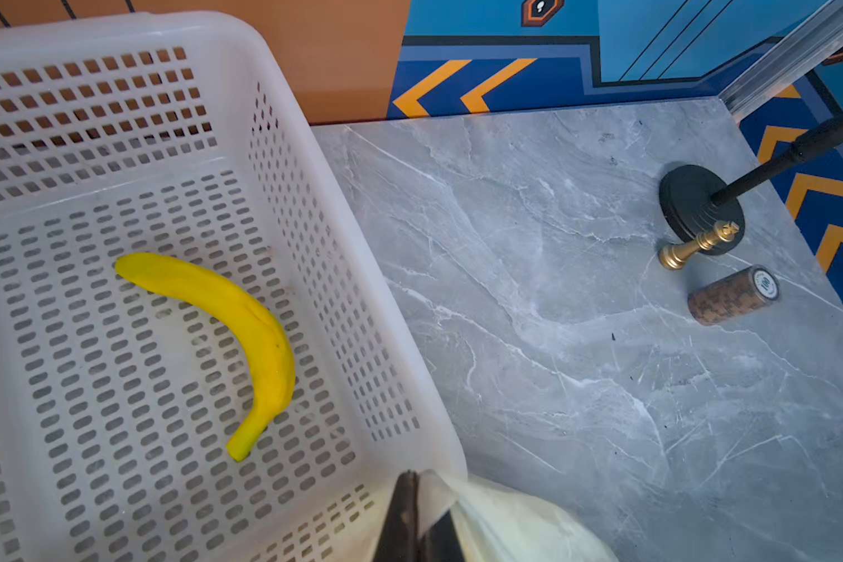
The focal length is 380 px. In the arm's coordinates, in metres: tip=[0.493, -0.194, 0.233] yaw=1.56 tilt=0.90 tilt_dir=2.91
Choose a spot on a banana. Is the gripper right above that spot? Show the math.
Banana: pixel (169, 277)
Spot straight below the gripper: (348, 465)
Error right in the image: about -0.135 m
Error up in the image: about 0.115 m
Image right, in the arm's axes = (cos(yaw), sin(yaw)) = (cos(1.56), sin(1.56)) = (0.011, 1.000)
Image up, in the arm's axes = (-sin(yaw), cos(yaw)) = (-1.000, 0.011)
Move = error right * image right + error up * image up = -0.135 * (0.011, 1.000) + 0.115 * (-1.000, 0.011) = (-0.116, -0.134) m
Goal = tip + move = (0.493, -0.194) + (-0.116, -0.134) = (0.377, -0.328) m
Length of the move = sqrt((-0.116)^2 + (-0.134)^2) = 0.177 m
Lined up (within 0.02 m)? 0.177 >= 0.02, so no
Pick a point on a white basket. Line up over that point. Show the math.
White basket: pixel (92, 140)
Spot straight below the gripper: (348, 465)
Error right in the image: about -0.204 m
Error up in the image: about 0.205 m
Image right, in the arm's axes = (cos(yaw), sin(yaw)) = (cos(1.56), sin(1.56)) = (0.011, 1.000)
Image up, in the arm's axes = (-sin(yaw), cos(yaw)) = (-1.000, 0.011)
Move = error right * image right + error up * image up = -0.204 * (0.011, 1.000) + 0.205 * (-1.000, 0.011) = (-0.207, -0.202) m
Goal = tip + move = (0.493, -0.194) + (-0.207, -0.202) = (0.286, -0.396) m
Length of the move = sqrt((-0.207)^2 + (-0.202)^2) = 0.289 m
Lined up already (within 0.02 m)? 0.289 >= 0.02, so no
